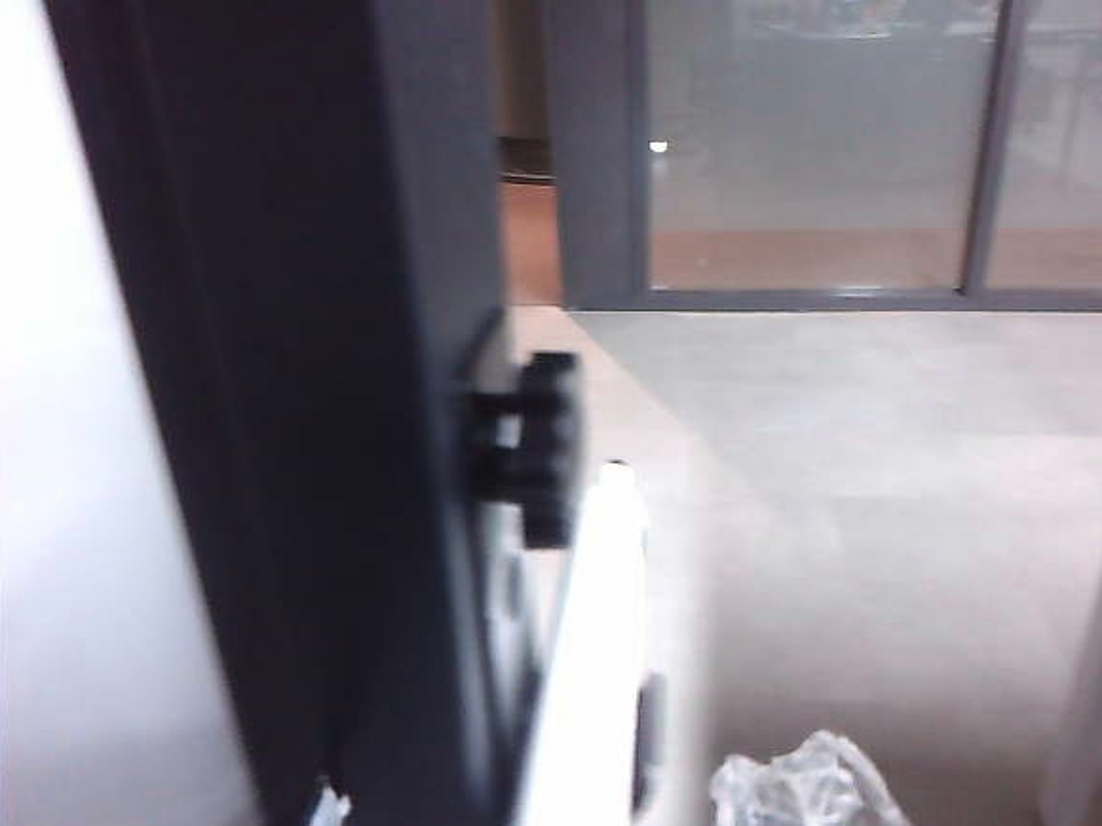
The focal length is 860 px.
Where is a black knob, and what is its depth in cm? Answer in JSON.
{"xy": [532, 469], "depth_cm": 9.2}
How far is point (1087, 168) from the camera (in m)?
2.34
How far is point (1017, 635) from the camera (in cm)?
135.4
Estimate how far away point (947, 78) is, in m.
2.24
